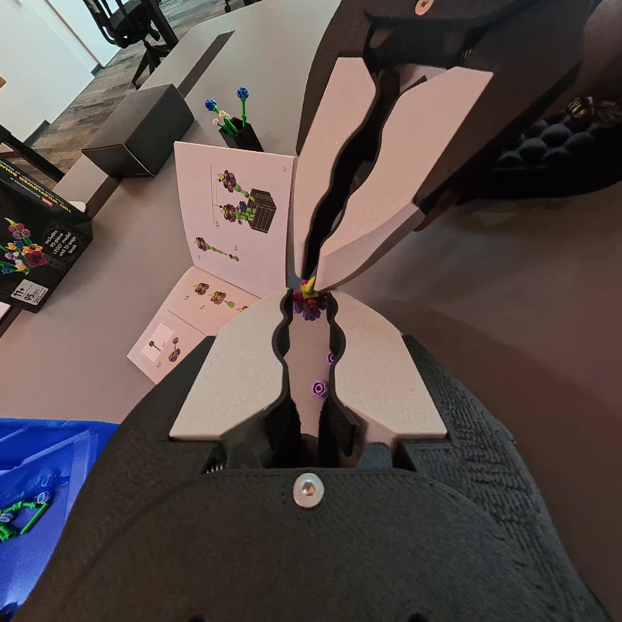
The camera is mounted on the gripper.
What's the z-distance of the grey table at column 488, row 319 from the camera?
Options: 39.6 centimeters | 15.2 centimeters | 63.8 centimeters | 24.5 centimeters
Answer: 15.2 centimeters
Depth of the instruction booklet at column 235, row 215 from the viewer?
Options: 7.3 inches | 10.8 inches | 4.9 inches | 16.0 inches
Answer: 7.3 inches
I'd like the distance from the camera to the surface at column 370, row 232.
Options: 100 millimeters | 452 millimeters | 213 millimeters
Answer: 100 millimeters
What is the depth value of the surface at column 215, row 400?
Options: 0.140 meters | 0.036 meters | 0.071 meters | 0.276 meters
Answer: 0.071 meters
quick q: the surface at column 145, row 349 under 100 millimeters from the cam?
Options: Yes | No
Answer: No
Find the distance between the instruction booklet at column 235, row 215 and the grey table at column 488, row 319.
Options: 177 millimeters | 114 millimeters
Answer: 177 millimeters
